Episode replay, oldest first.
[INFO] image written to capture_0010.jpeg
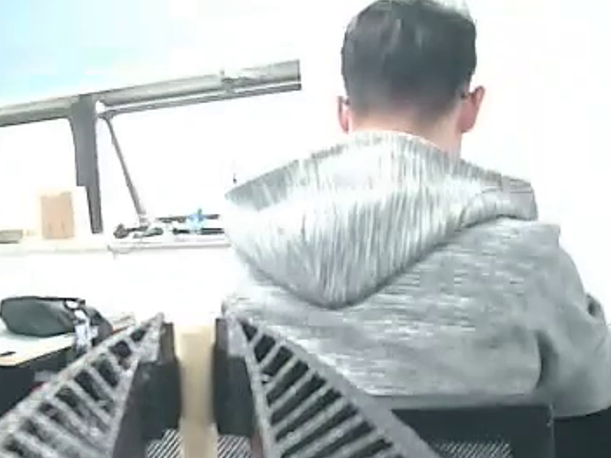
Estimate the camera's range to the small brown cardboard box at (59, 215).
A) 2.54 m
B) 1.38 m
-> A
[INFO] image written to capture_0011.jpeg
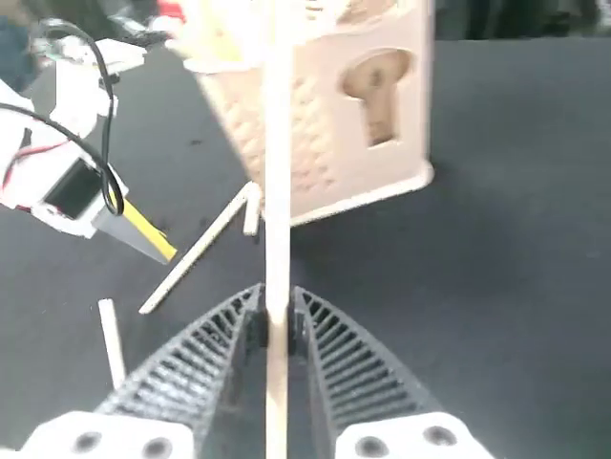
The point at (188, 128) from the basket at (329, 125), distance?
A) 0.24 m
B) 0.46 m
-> A
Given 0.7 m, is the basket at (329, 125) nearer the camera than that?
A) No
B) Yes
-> B
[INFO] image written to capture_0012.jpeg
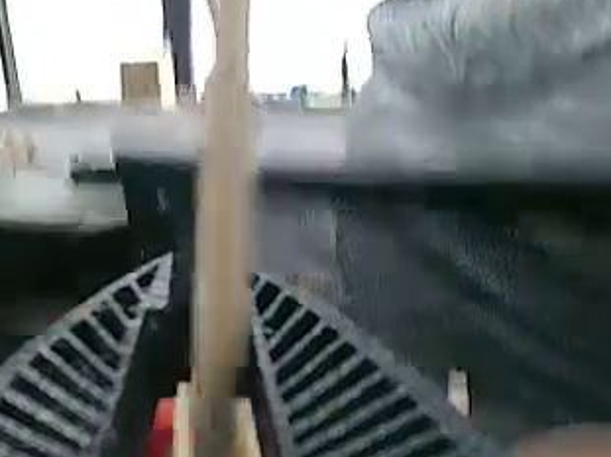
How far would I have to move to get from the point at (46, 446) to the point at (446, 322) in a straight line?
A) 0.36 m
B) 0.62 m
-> B
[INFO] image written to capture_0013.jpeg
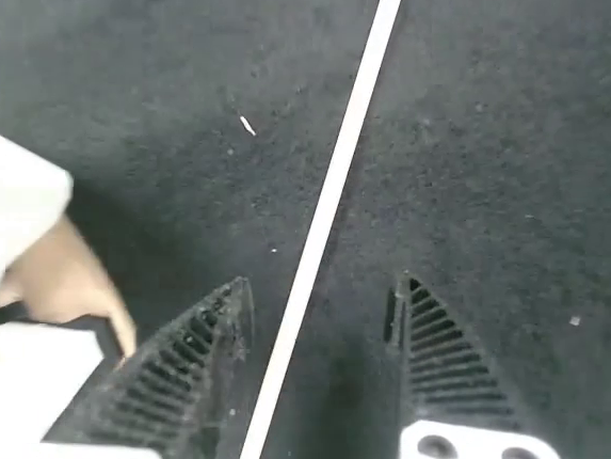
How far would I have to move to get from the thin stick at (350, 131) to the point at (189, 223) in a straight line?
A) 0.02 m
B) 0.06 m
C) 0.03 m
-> B
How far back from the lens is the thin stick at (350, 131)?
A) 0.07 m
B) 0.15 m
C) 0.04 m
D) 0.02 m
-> B
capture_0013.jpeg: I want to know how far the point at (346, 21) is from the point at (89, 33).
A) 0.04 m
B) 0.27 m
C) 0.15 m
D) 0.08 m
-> D
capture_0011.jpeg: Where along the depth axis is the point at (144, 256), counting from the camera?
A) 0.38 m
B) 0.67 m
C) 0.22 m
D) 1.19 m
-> A
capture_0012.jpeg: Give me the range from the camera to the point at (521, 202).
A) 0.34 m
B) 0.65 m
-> B
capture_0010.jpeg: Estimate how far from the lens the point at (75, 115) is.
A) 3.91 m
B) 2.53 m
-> B
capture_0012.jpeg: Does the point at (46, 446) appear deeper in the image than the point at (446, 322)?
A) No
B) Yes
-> A
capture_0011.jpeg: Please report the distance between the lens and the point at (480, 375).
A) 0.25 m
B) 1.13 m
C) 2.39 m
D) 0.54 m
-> A
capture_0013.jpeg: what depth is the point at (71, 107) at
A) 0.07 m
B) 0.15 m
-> B
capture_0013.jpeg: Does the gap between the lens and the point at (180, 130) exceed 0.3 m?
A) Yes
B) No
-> B
